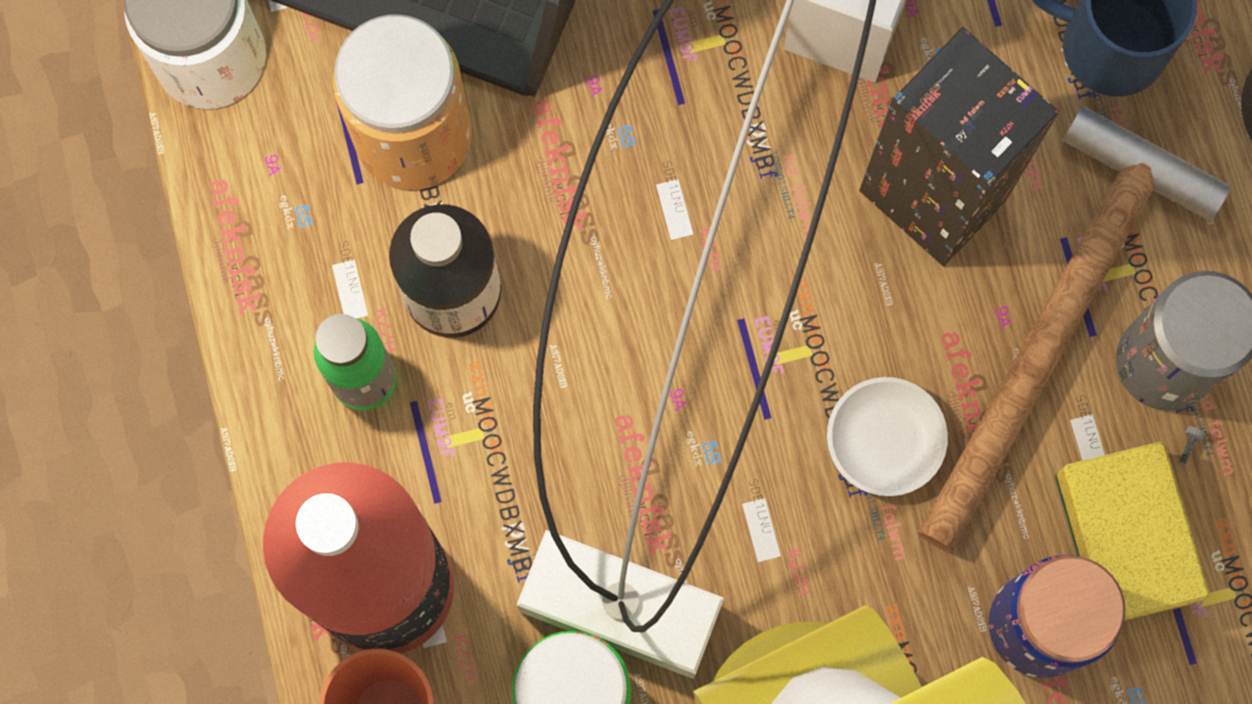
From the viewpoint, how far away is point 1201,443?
153.4cm

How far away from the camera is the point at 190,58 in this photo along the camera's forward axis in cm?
148.2

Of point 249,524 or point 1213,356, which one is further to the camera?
point 249,524

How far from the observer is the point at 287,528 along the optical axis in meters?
1.255

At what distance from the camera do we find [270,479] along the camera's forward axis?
152.9cm

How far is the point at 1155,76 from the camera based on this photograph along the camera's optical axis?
1561 millimetres

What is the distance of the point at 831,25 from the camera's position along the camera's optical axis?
1.511m

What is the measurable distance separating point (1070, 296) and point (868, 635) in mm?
294

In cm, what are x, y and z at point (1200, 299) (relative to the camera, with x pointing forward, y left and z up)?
(142.9, -34.7, 3.2)

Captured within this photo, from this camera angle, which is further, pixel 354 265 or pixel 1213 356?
pixel 354 265

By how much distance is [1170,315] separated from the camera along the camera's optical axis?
1.427 m

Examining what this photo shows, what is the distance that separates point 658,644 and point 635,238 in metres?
0.277

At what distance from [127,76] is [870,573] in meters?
1.074

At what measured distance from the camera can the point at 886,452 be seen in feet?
5.017

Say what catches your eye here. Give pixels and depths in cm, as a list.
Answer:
- jar (402,102): 143.8 cm
- can (1187,341): 142.3 cm

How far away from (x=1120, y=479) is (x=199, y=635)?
992 mm

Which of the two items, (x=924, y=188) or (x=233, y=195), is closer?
(x=924, y=188)

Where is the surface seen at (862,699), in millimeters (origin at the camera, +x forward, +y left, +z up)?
(1223, -122, -180)
